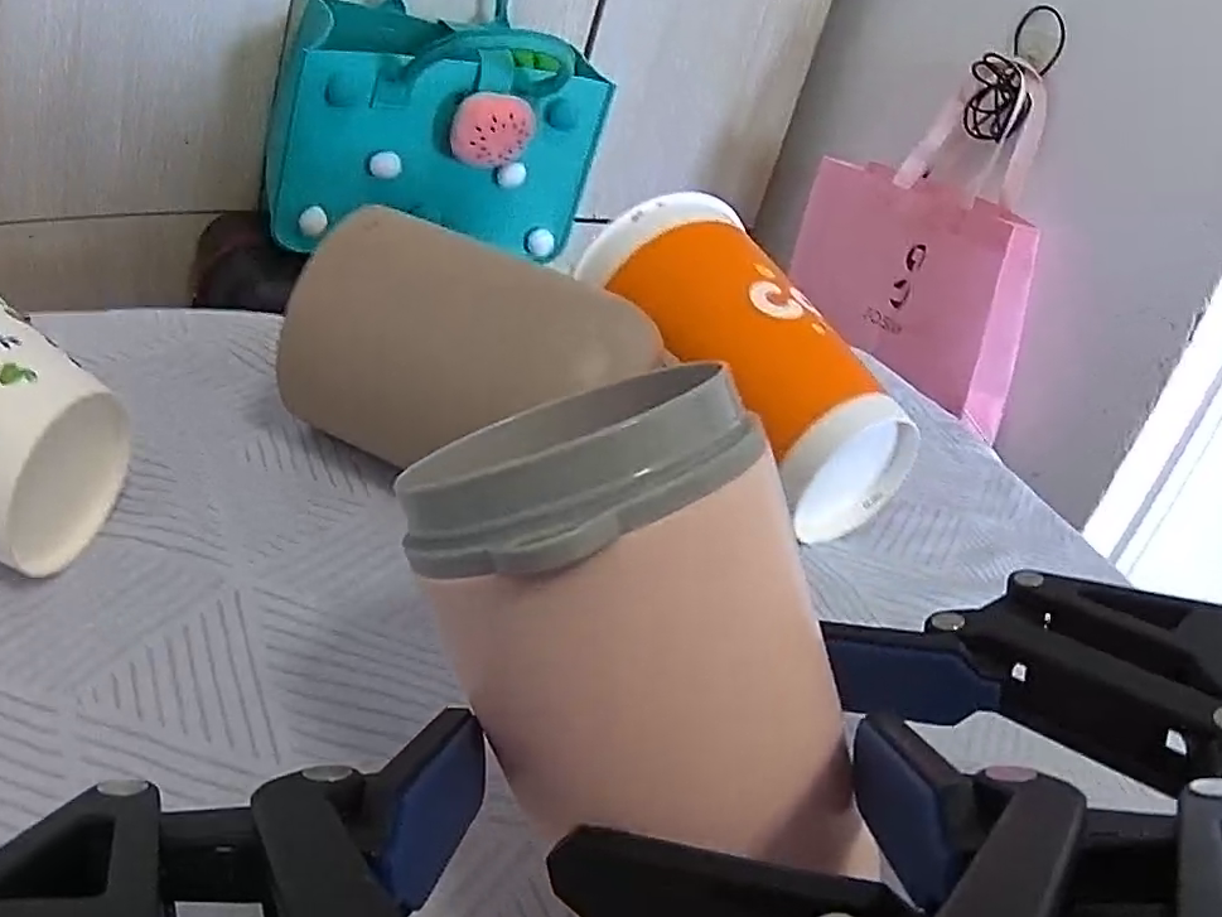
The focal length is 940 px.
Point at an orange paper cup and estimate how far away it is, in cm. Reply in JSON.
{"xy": [764, 353], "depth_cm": 32.7}
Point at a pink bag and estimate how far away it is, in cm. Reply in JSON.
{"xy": [927, 285], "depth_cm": 97.2}
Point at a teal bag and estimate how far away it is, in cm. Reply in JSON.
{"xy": [428, 110], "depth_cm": 73.1}
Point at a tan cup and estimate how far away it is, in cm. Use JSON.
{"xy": [448, 350], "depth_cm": 26.1}
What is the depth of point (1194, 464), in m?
0.934
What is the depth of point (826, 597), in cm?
31.5
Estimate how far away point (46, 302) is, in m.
0.803
